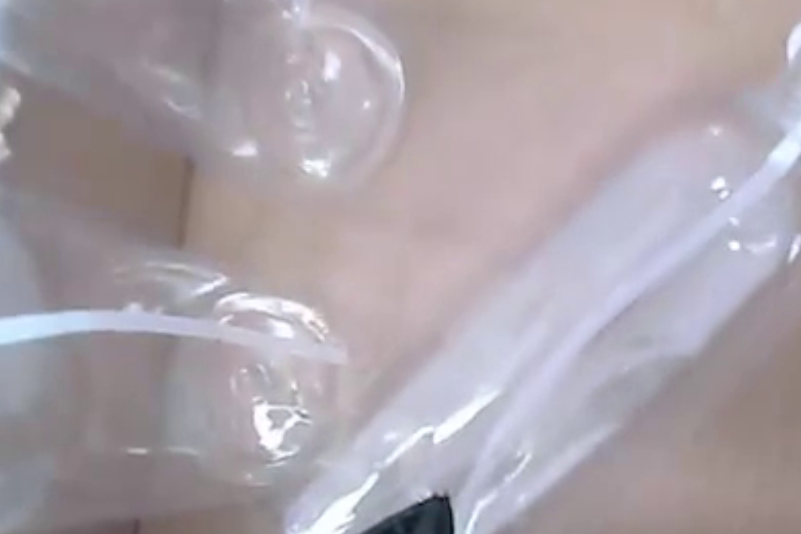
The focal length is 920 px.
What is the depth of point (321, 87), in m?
0.189
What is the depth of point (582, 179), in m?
0.178
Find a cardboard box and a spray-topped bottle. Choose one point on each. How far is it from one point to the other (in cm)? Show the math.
Cardboard box: pixel (553, 13), depth ≈ 17.9 cm
Spray-topped bottle: pixel (711, 239), depth ≈ 16.7 cm
Offset across the image ≈ 5.4 cm
Depth offset = 17.9 - 16.7 = 1.2 cm
Straight-line distance = √(offset across the image² + depth offset²) = √(5.4² + 1.2²) = 5.5 cm
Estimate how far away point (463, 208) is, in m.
0.183
